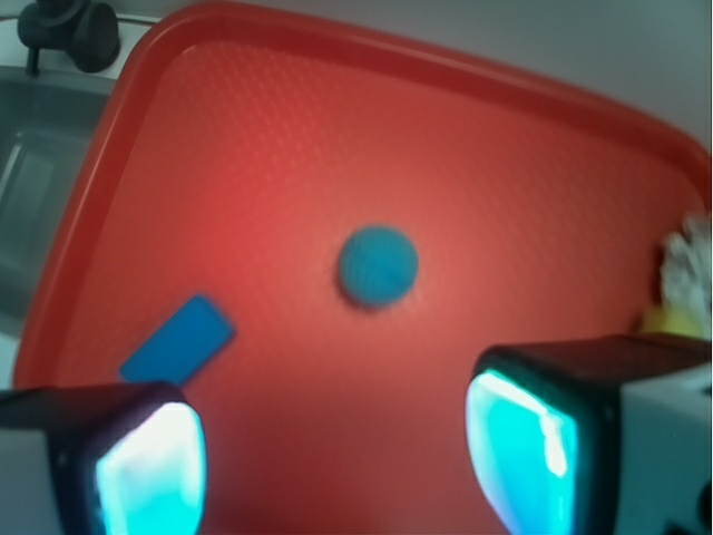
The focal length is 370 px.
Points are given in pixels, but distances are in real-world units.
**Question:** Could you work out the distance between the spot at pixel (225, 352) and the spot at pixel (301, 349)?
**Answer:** 4.2 cm

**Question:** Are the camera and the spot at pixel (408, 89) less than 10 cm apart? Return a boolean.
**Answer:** false

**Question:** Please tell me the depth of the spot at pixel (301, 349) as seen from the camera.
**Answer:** 20.3 cm

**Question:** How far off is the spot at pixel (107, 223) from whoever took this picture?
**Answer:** 21.5 cm

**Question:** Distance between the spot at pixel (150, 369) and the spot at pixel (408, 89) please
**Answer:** 22.2 cm

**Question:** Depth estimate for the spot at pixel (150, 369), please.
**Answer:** 18.9 cm

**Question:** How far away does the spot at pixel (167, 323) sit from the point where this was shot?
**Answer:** 19.2 cm

